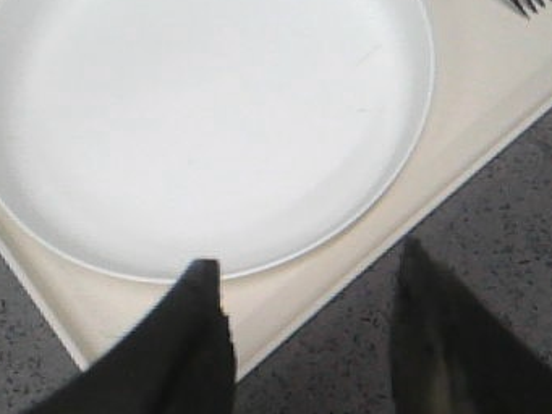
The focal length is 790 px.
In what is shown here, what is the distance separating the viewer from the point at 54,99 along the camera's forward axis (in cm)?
33.5

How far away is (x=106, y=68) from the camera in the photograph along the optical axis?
1.112 ft

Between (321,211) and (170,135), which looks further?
(170,135)

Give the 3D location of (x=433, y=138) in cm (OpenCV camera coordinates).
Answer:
(6.2, -2.7, 31.1)

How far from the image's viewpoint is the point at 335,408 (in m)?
0.28

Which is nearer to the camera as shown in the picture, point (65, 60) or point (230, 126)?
point (230, 126)

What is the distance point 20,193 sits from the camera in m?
0.31

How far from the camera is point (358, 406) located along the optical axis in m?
0.28

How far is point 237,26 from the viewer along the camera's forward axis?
340mm

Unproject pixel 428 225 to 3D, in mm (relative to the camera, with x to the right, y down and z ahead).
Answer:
(58, 7, 299)

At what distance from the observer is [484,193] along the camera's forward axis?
0.989 feet

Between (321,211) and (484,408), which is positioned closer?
(484,408)

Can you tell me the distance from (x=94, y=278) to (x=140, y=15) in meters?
0.12

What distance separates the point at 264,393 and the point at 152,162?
101 millimetres

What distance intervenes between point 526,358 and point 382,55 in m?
0.25

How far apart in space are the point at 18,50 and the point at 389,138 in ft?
0.53

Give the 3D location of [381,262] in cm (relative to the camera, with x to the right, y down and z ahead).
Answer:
(3.9, 2.1, 29.5)

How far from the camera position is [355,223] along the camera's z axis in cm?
29.8

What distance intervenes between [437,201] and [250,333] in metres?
0.08

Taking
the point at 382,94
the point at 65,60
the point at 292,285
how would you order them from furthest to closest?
the point at 65,60 > the point at 382,94 > the point at 292,285

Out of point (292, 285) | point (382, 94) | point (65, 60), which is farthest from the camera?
point (65, 60)

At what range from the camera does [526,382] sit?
0.08 meters

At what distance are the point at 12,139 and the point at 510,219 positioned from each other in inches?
7.78
